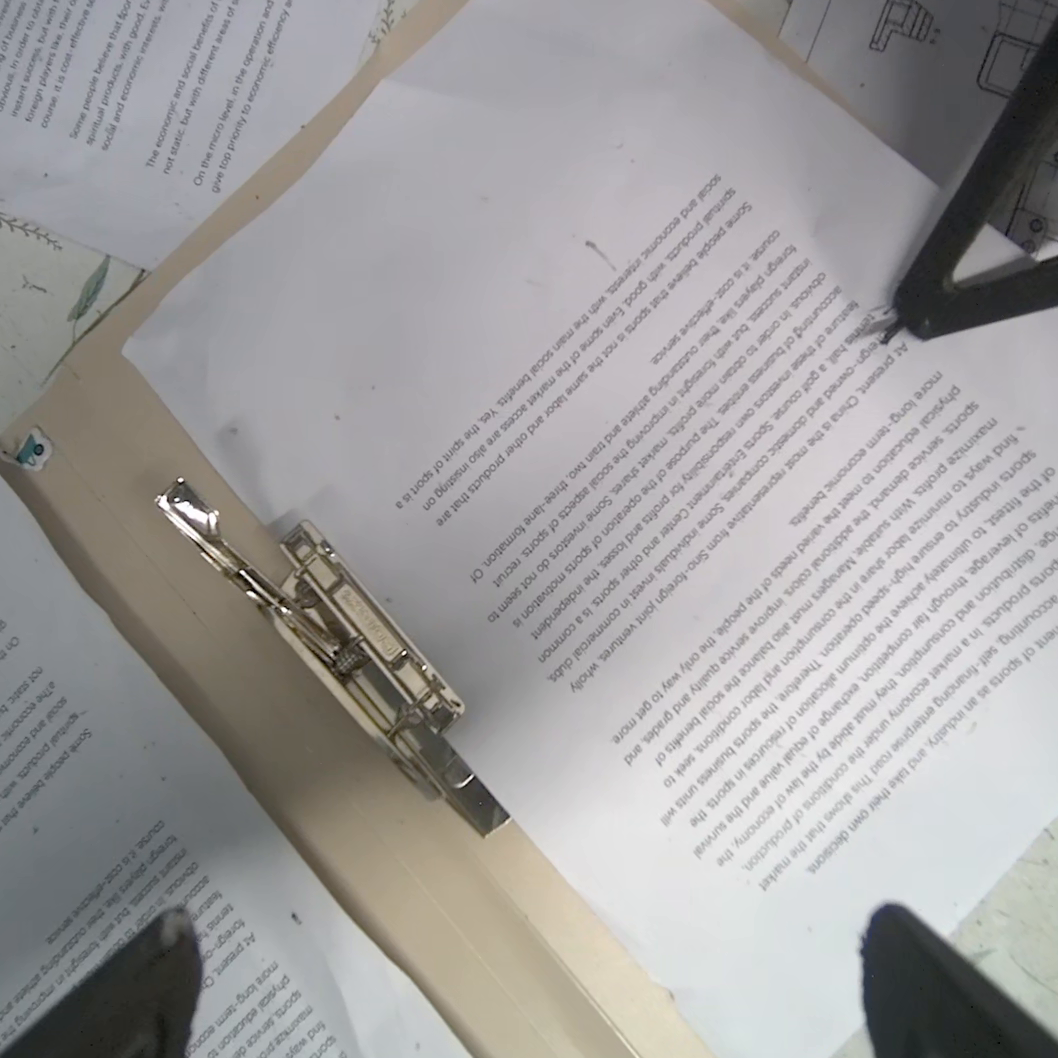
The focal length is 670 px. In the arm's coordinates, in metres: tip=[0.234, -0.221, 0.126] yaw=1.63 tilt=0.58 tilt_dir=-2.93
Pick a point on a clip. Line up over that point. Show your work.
Clip: pixel (364, 658)
Spot straight below the gripper: (557, 780)
Offset right in the picture ≈ -0.059 m
Offset up in the picture ≈ 0.036 m
Picture right, in the arm's axes = (cos(yaw), sin(yaw)) = (cos(1.63), sin(1.63)) = (-0.059, 0.998)
Picture up, in the arm's axes = (-sin(yaw), cos(yaw)) = (-0.998, -0.059)
Move = offset right × picture right + offset up × picture up = -0.059 × (-0.059, 0.998) + 0.036 × (-0.998, -0.059) = (-0.032, -0.061) m
Target = tip + move = (0.234, -0.221) + (-0.032, -0.061) = (0.202, -0.282) m
Distance to move = √((-0.032)² + (-0.061)²) = 0.069 m
Lined up already (within 0.02 m)? 0.069 ≥ 0.02, so no
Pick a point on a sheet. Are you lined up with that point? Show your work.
Sheet: pixel (811, 592)
Spot straight below the gripper: (557, 780)
Offset right in the picture ≈ 0.077 m
Offset up in the picture ≈ 0.054 m
Picture right, in the arm's axes = (cos(yaw), sin(yaw)) = (cos(1.63), sin(1.63)) = (-0.059, 0.998)
Picture up, in the arm's axes = (-sin(yaw), cos(yaw)) = (-0.998, -0.059)
Move = offset right × picture right + offset up × picture up = 0.077 × (-0.059, 0.998) + 0.054 × (-0.998, -0.059) = (-0.058, 0.074) m
Target = tip + move = (0.234, -0.221) + (-0.058, 0.074) = (0.176, -0.147) m
Distance to move = √((-0.058)² + 0.074²) = 0.094 m
Lined up (within 0.02 m)? 0.094 ≥ 0.02, so no
